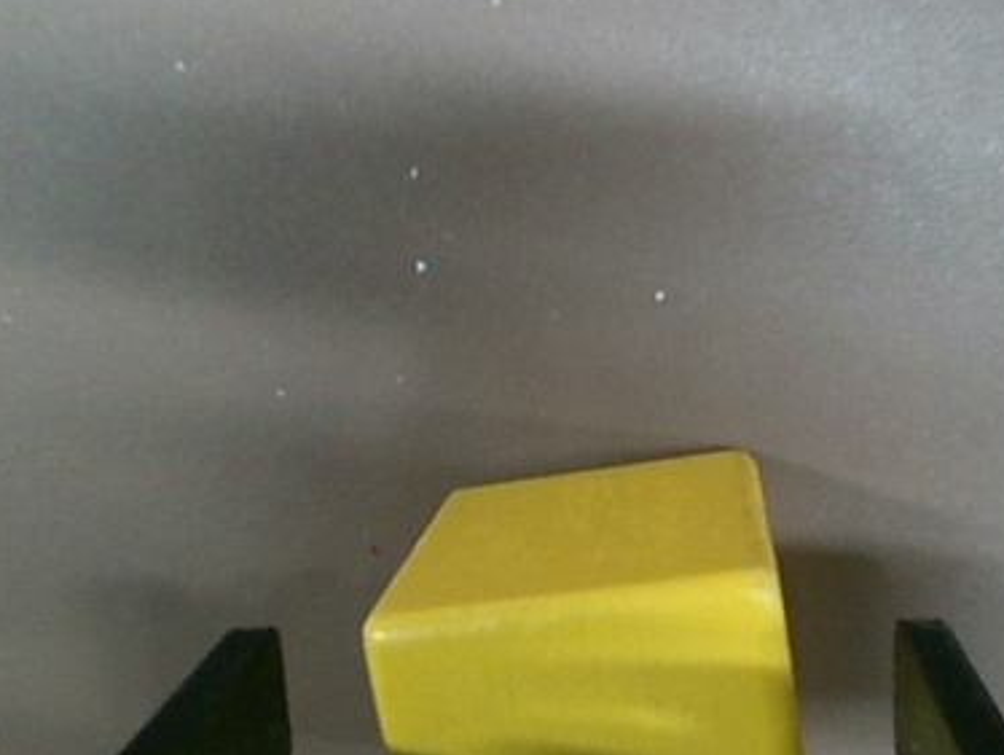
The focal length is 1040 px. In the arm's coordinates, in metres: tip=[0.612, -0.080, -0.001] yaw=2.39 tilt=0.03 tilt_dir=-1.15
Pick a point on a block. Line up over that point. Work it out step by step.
Block: pixel (605, 675)
Where the gripper would land: (593, 670)
Offset right in the image ≈ 0.005 m
Offset up in the image ≈ 0.018 m
Image right, in the arm's axes = (cos(yaw), sin(yaw)) = (cos(2.39), sin(2.39)) = (-0.731, 0.683)
Image up, in the arm's axes = (-sin(yaw), cos(yaw)) = (-0.683, -0.731)
Move = offset right × image right + offset up × image up = 0.005 × (-0.731, 0.683) + 0.018 × (-0.683, -0.731) = (-0.016, -0.010) m
New position = tip + move = (0.612, -0.080) + (-0.016, -0.010) = (0.596, -0.090) m
Distance to move = √((-0.016)² + (-0.010)²) = 0.019 m
Already lined up (within 0.02 m)? 0.019 < 0.02, so yes
